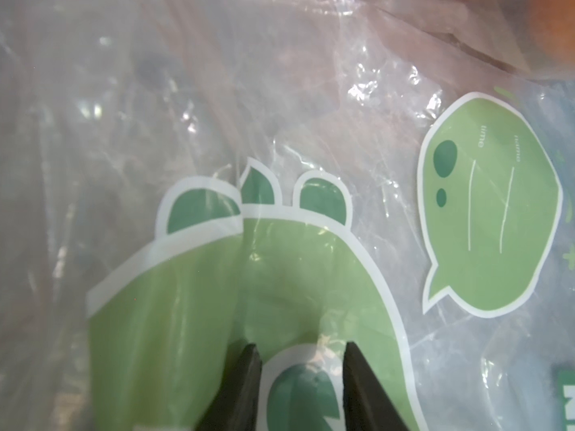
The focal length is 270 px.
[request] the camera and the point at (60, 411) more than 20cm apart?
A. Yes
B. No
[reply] B.
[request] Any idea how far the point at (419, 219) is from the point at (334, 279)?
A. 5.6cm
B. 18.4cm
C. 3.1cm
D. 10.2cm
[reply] A.
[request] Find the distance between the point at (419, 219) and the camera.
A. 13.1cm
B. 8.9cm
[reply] A.
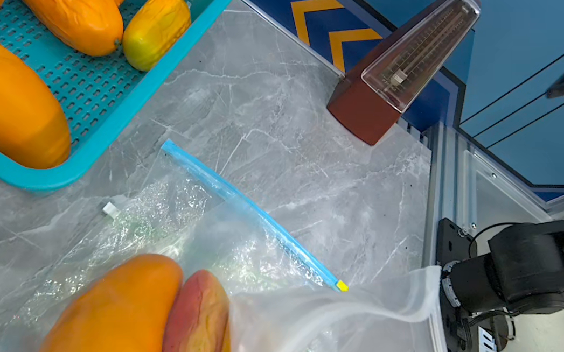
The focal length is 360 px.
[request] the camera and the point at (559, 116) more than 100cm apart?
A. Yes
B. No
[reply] B.
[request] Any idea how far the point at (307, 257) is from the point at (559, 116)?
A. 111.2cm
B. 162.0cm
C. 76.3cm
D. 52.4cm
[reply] D.
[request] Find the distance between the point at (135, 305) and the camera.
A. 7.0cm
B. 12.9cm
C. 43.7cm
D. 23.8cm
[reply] D.
